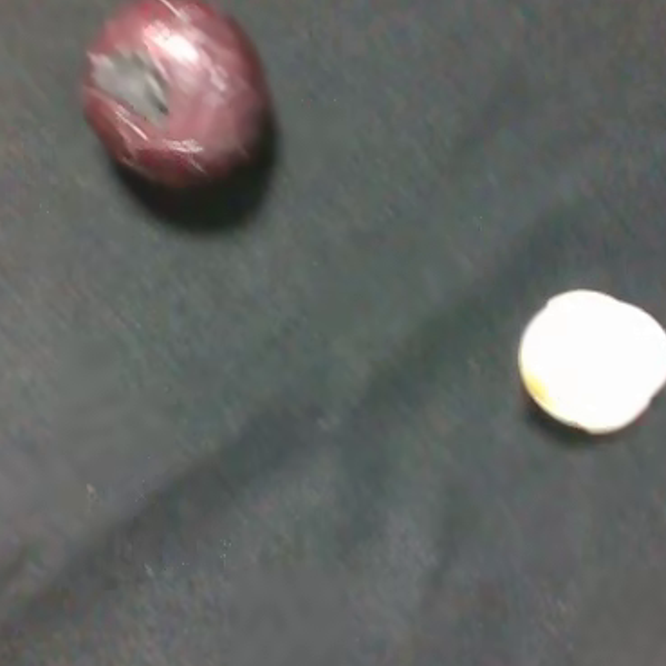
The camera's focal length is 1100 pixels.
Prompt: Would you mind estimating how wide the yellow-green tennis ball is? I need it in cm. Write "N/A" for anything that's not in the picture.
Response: N/A

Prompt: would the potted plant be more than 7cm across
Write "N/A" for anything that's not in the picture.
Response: N/A

